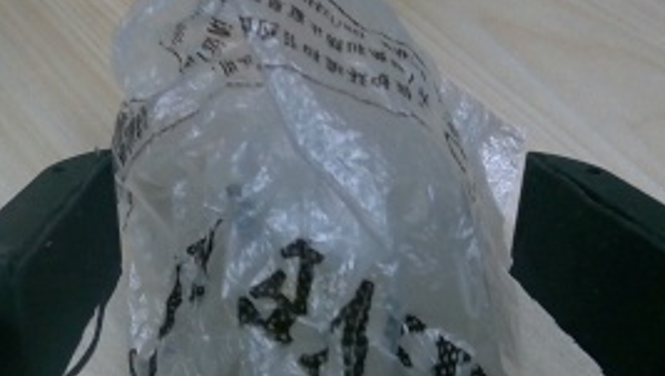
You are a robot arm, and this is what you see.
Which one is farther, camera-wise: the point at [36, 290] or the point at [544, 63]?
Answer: the point at [544, 63]
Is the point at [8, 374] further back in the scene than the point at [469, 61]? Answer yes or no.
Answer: no
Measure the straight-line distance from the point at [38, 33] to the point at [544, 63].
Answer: 17.1 centimetres
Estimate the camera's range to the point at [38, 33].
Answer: 17.2 centimetres
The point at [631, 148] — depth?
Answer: 17.6 centimetres
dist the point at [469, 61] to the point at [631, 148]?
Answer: 5.5 centimetres
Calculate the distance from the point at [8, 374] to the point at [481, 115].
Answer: 14.5 centimetres
